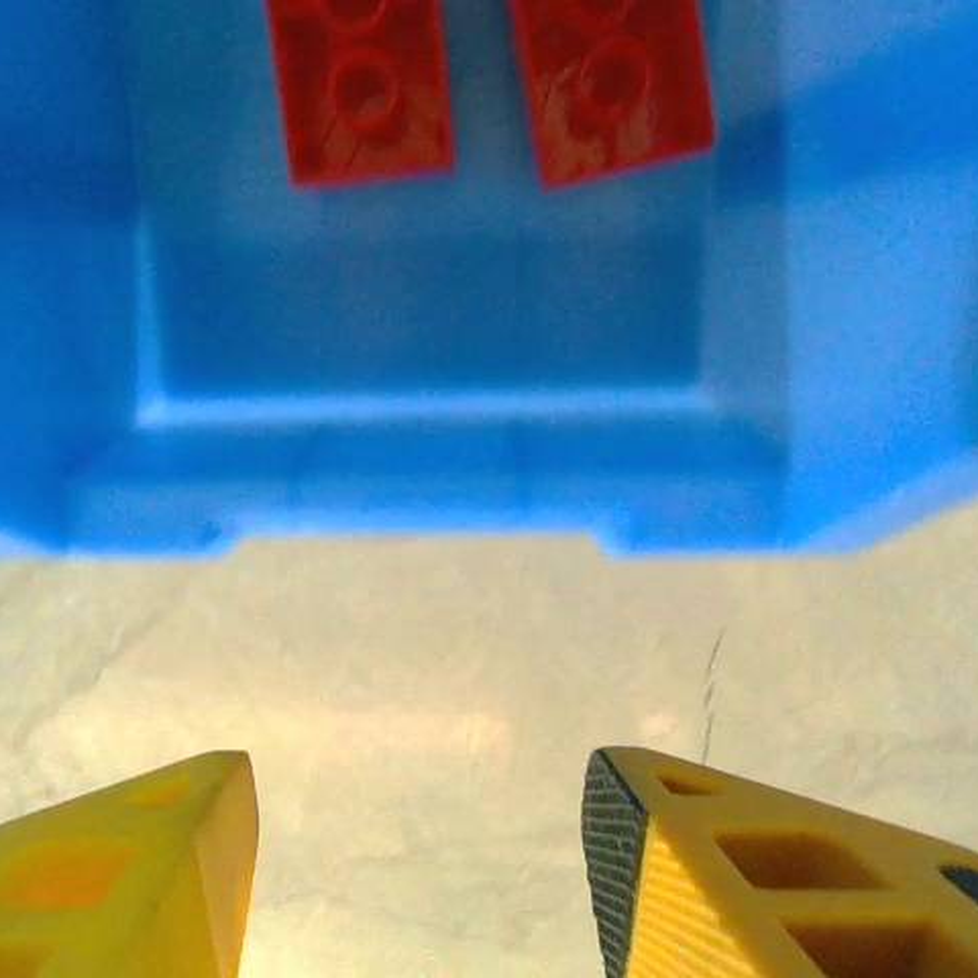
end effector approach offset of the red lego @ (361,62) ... 4 inches.
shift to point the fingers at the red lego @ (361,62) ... 0 inches left, 3 inches up.
